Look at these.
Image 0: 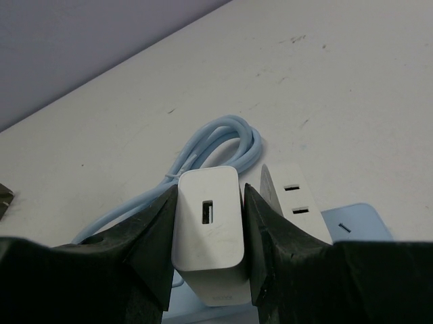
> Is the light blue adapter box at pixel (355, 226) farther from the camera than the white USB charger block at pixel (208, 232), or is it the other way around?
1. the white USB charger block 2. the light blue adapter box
2
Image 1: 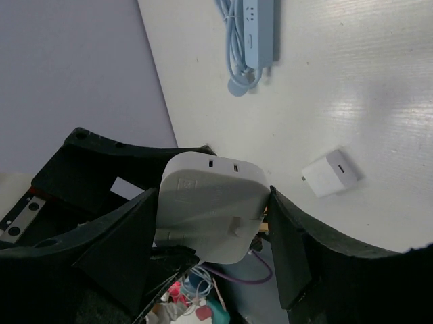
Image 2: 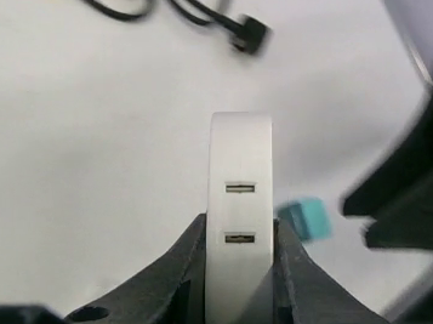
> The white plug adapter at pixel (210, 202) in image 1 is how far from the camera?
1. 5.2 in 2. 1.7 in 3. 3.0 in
1
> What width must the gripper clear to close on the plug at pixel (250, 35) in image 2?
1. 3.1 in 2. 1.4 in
2
